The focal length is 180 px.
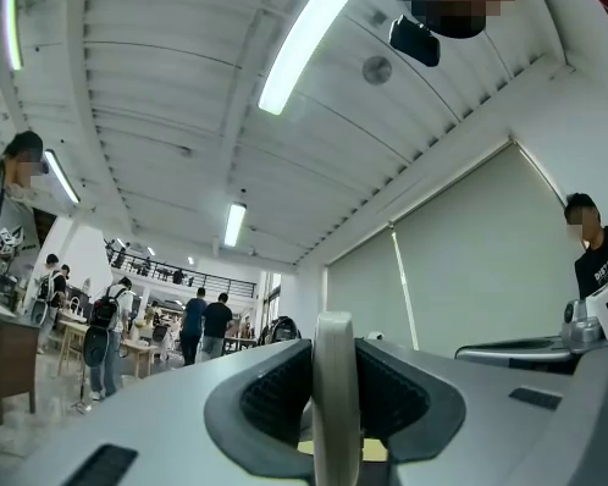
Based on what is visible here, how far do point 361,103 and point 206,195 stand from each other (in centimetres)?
248.9

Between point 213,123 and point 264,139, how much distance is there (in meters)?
0.597

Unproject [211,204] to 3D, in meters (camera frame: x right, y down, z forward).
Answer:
(-1.528, -0.633, 2.926)

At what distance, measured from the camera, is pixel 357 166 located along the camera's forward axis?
2.192 meters

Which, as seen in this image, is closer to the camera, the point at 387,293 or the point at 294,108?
the point at 294,108

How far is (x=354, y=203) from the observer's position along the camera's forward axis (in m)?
2.792

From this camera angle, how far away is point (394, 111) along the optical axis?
1512 millimetres

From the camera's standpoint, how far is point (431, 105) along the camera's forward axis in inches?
53.48

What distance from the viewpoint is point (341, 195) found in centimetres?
267.1

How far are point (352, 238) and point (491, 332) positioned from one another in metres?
2.343

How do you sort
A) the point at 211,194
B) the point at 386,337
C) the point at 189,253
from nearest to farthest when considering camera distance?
1. the point at 386,337
2. the point at 211,194
3. the point at 189,253

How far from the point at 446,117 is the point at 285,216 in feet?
8.896

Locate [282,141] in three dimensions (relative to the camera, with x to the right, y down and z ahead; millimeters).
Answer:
(-263, -1153, 1959)

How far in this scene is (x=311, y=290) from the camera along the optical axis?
3.875 metres

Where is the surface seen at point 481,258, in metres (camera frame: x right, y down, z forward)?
(1.783, 0.146, 1.355)

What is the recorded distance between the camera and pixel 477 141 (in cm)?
132.0

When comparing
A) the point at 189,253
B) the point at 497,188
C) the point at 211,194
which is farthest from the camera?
the point at 189,253

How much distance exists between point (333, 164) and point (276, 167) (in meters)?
0.732

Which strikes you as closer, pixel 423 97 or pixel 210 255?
pixel 423 97

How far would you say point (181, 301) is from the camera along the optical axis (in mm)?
4836

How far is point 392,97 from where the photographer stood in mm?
1388

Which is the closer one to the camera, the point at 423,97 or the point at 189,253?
the point at 423,97

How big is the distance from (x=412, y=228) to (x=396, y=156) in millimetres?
984
